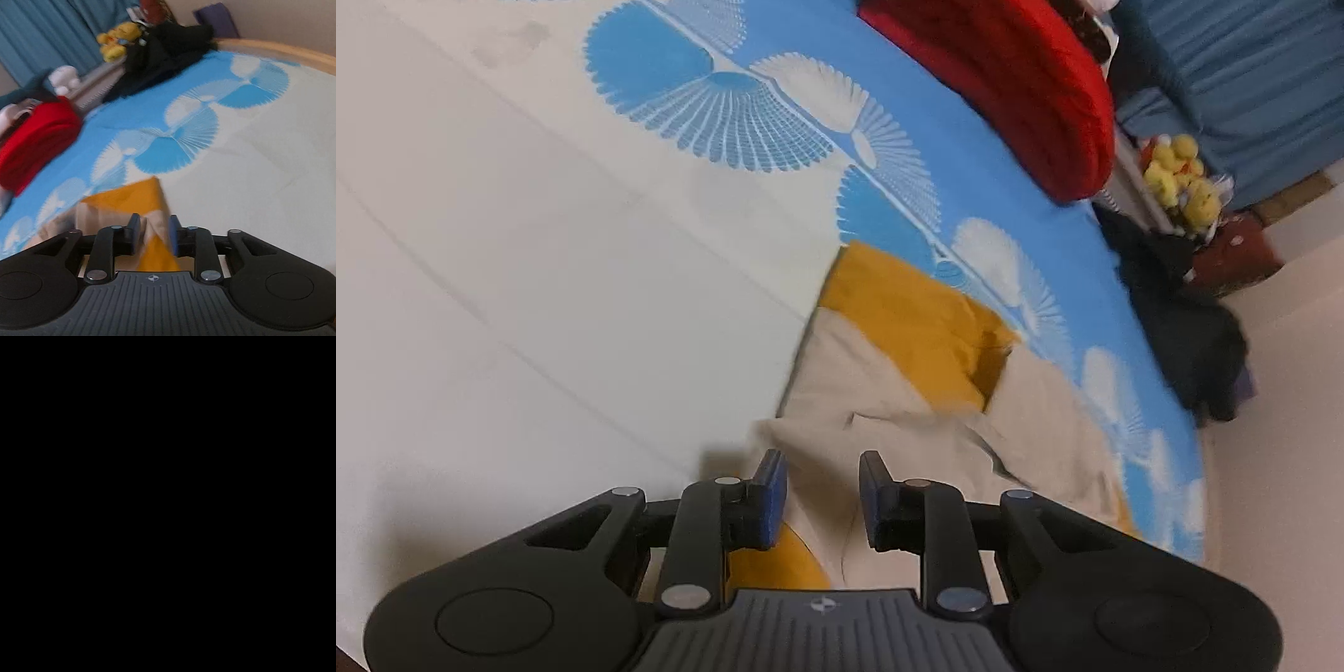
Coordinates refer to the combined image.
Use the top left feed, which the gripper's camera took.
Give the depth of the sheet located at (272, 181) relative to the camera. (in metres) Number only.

0.297

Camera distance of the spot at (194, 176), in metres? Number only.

0.386

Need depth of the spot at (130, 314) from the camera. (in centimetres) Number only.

3.9

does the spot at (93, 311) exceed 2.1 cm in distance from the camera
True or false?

True

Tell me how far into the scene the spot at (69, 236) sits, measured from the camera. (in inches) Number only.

3.2

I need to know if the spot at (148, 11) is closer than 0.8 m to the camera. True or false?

False

